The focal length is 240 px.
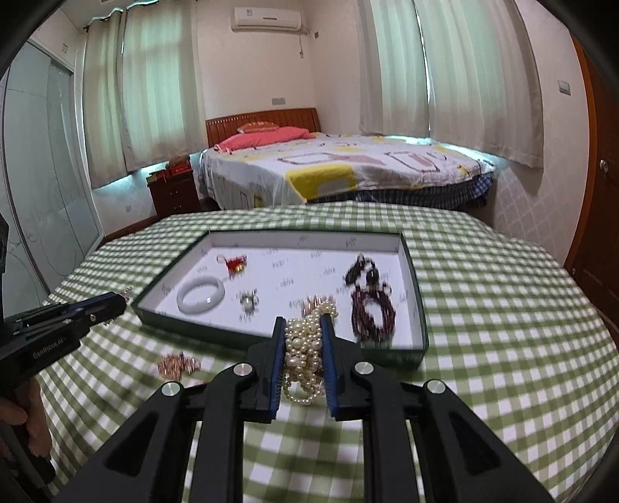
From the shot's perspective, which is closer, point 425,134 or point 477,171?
point 477,171

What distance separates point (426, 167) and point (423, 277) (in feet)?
2.793

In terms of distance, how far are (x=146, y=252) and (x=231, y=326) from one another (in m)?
0.349

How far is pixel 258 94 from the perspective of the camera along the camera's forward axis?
7.197 feet

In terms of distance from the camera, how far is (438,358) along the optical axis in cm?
18.8

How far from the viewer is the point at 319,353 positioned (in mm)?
106

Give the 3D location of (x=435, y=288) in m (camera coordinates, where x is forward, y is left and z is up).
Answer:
(0.273, -0.175, -0.029)

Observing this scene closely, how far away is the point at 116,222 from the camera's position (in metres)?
2.026

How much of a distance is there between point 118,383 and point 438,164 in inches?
52.52

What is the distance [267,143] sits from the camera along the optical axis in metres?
1.952

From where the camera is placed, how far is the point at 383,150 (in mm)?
1041

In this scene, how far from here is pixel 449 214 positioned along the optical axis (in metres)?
0.511

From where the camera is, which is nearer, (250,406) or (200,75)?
(250,406)

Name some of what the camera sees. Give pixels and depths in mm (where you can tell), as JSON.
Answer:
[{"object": "pearl necklace", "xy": [304, 348]}, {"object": "dark red bead bracelet", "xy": [373, 310]}, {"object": "green-walled box", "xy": [421, 329], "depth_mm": 188}, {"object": "red charm", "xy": [234, 264], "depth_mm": 343}, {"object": "silver ring", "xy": [248, 301]}, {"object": "white bangle", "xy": [201, 295]}]

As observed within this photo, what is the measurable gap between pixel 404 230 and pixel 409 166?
62.2 centimetres

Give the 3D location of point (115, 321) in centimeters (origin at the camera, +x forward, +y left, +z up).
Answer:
(26.7, 27.7, -8.3)

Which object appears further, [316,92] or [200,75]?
[316,92]

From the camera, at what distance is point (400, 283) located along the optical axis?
286mm
